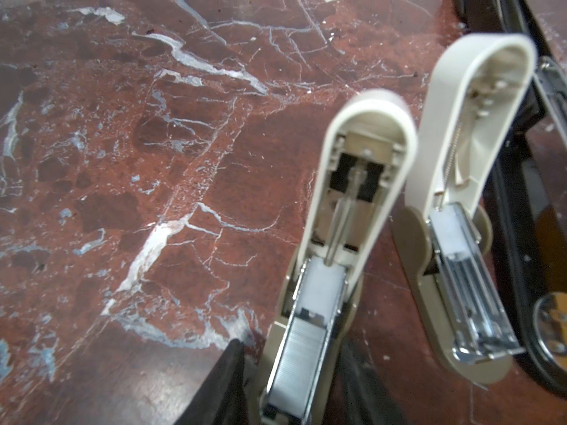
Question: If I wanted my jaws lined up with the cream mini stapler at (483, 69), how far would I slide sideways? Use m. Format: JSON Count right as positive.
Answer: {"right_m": 0.058}

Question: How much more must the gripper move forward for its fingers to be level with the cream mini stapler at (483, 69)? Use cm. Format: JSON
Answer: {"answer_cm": 1.8}

